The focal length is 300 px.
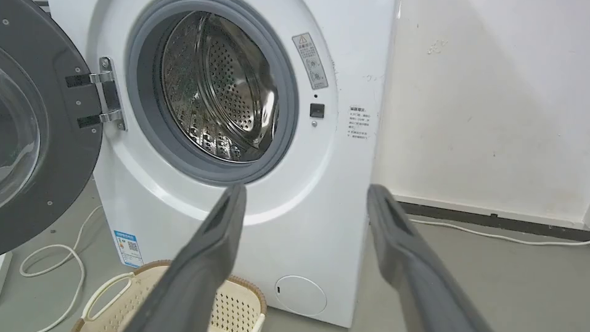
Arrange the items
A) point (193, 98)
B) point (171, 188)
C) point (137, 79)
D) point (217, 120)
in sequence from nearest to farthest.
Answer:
point (137, 79) < point (171, 188) < point (193, 98) < point (217, 120)

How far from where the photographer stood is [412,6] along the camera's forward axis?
82.7 centimetres

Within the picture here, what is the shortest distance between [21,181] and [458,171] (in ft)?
3.531

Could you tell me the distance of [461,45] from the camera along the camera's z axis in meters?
0.827

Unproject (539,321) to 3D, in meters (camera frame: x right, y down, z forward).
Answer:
(0.568, 0.361, 0.665)

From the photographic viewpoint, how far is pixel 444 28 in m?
0.825

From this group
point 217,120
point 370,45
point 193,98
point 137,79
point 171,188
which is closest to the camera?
point 370,45

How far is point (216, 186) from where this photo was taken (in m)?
0.604

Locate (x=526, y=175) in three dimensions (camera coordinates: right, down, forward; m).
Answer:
(0.705, 0.029, 0.899)

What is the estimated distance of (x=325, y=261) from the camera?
1.866ft

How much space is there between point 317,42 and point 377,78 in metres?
0.102

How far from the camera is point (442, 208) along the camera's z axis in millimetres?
1017

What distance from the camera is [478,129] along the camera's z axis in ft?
2.931

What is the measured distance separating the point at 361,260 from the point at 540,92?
2.342 ft

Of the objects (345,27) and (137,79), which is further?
(137,79)

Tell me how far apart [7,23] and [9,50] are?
39 mm

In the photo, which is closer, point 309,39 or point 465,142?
point 309,39

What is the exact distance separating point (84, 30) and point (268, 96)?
0.455 m

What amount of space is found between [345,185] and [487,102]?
0.636m

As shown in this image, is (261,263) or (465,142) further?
(465,142)

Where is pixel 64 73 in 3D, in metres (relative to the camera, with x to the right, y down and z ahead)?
(-0.390, -0.156, 0.511)

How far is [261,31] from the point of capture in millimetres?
455

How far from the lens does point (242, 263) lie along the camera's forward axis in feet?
2.088
